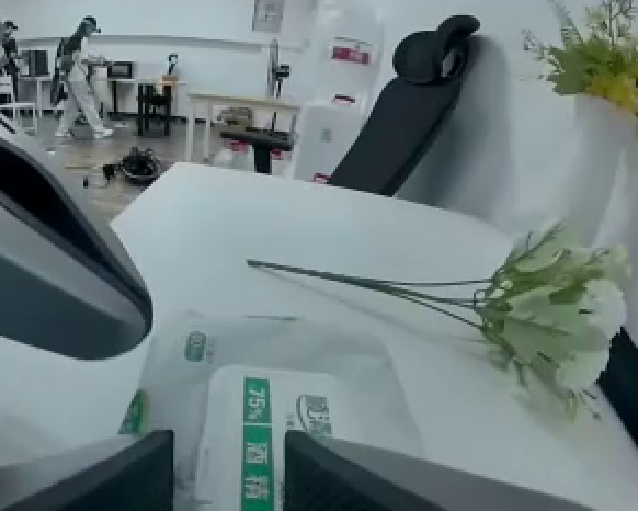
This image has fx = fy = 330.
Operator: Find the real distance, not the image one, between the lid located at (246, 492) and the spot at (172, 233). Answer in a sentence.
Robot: The 3D distance between the lid located at (246, 492) and the spot at (172, 233) comes to 28 centimetres.
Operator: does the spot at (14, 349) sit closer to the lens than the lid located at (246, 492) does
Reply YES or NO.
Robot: NO
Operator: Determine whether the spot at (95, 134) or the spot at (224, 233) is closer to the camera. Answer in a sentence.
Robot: Of the spot at (95, 134) and the spot at (224, 233), the lower depth value goes to the spot at (224, 233).
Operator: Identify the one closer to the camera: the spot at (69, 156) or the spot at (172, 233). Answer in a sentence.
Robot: Looking at the spot at (69, 156) and the spot at (172, 233), the camera sits closer to the spot at (172, 233).
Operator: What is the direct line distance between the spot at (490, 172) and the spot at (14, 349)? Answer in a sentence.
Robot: The real-world distance between the spot at (490, 172) and the spot at (14, 349) is approximately 81 centimetres.
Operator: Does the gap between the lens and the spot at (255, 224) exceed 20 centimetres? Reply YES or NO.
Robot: YES
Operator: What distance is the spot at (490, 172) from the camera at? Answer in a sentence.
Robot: The distance from the camera to the spot at (490, 172) is 69 centimetres.
